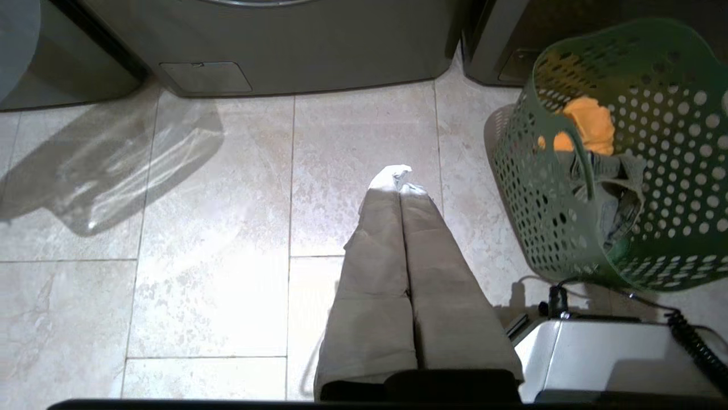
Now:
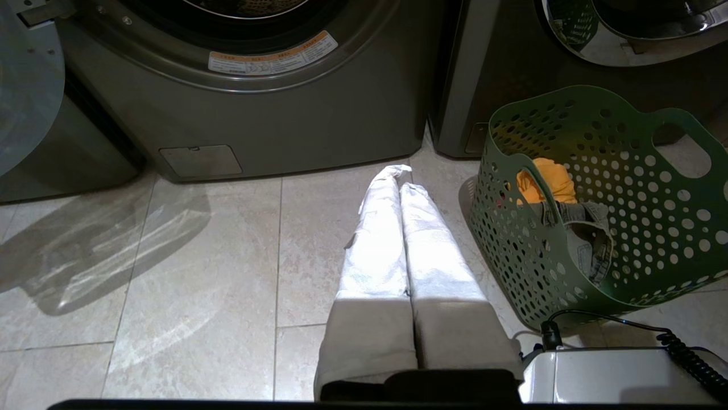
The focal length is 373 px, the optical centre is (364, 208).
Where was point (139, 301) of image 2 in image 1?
[156, 222]
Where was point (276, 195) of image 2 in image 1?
[288, 116]
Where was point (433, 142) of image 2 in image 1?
[463, 64]
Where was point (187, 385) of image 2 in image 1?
[208, 303]
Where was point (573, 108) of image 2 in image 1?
[636, 44]
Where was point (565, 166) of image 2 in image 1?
[609, 108]
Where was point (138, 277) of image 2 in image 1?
[153, 198]
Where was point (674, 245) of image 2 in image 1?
[709, 214]
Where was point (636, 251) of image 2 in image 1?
[664, 212]
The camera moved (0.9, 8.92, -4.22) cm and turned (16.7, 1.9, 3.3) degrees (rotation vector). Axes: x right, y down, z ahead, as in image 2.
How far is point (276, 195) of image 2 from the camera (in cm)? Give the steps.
Match in image 1: (288, 116)
Lens distortion: small
Corrected for the turn = (288, 116) rotated by (-16.7, -1.9, -3.3) degrees = (275, 231)
Parallax in y = 231 - 195 = 36 px
Pixels from centre = 231 - 208 = 23 px
Depth = (focal length · move down - pixels from centre · move ahead) / parallax = (373 · 8.92 - 23 · (-4.22)) / 36 = (3327.16 - (-97.06)) / 36 = 3424.22 / 36 = 95.1 cm
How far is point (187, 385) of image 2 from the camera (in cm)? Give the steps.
Match in image 1: (208, 303)
Lens distortion: small
Corrected for the turn = (208, 303) rotated by (-16.7, -1.9, -3.3) degrees = (181, 446)
Parallax in y = 446 - 385 = 61 px
Pixels from centre = 446 - 208 = 238 px
Depth = (focal length · move down - pixels from centre · move ahead) / parallax = (373 · 8.92 - 238 · (-4.22)) / 61 = (3327.16 - (-1004.36)) / 61 = 4331.52 / 61 = 71.0 cm
